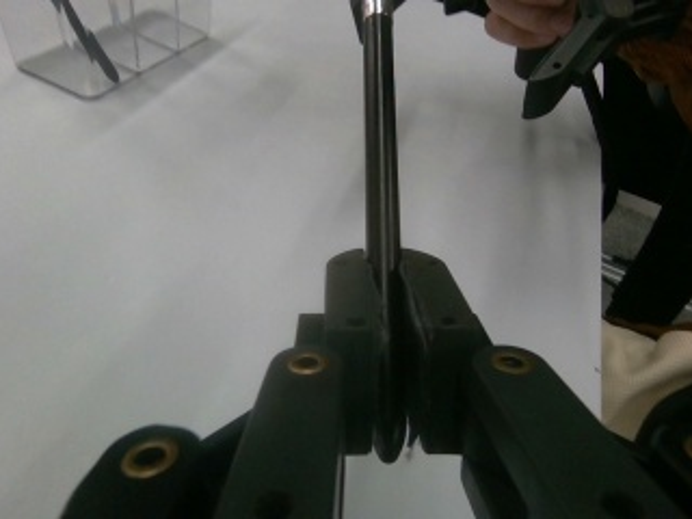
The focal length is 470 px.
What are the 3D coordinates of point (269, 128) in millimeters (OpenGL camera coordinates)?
(-49, 83, -297)

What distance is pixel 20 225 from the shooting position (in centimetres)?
20.7

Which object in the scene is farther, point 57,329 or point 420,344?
point 57,329

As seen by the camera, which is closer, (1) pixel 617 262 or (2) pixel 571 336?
(2) pixel 571 336

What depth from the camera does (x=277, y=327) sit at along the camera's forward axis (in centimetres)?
20.3

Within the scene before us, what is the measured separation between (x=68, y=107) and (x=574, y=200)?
0.325 m

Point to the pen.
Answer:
(379, 139)

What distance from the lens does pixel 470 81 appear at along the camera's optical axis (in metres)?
0.407

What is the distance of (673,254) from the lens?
452 mm

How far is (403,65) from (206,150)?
206 millimetres

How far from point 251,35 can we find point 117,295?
26.5 centimetres

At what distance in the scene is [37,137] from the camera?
245 millimetres

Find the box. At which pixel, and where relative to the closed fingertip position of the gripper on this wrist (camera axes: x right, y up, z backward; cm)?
(111, 42), offset (-14.4, 13.4, -15.5)

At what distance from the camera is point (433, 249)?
0.258 metres

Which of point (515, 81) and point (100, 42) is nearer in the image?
point (100, 42)

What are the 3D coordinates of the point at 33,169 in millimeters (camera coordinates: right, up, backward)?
(-156, 45, -230)

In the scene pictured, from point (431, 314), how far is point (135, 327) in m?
0.147

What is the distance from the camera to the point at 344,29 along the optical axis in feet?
1.378

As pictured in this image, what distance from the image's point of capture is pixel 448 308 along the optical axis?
0.084m
